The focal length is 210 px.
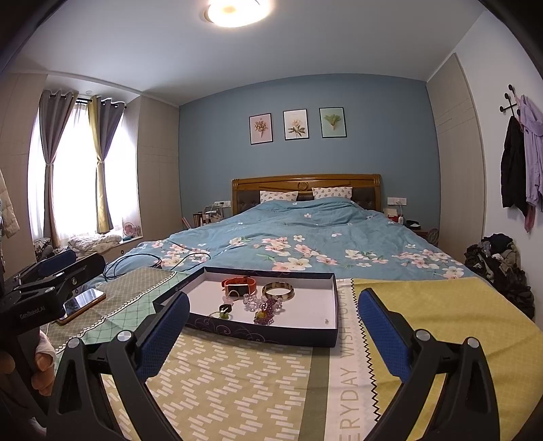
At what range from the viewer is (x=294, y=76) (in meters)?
2.14

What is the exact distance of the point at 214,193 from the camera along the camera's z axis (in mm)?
2781

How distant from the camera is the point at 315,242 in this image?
3.434 ft

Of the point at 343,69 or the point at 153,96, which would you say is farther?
the point at 153,96

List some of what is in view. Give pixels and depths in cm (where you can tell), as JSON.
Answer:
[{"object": "red watch", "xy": [239, 285], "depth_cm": 38.7}, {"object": "yellow cloth", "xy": [441, 312], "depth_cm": 24.9}, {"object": "phone", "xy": [81, 305]}, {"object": "gold bangle", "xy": [278, 290]}]

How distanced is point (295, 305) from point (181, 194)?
10.009ft

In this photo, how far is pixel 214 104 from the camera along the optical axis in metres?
2.51

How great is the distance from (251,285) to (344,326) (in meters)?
0.20

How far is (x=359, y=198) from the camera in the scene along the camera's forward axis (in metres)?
2.13

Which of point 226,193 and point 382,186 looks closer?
point 382,186

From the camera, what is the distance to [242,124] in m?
2.47

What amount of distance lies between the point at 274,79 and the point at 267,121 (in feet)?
2.15

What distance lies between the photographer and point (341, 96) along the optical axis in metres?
2.05

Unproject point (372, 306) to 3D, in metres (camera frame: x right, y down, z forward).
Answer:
(0.050, 0.036, 0.092)

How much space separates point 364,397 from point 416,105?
9.798ft

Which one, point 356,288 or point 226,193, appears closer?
point 356,288

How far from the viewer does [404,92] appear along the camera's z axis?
5.849 ft

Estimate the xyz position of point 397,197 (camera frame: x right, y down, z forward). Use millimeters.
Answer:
(1490, -440, 2132)
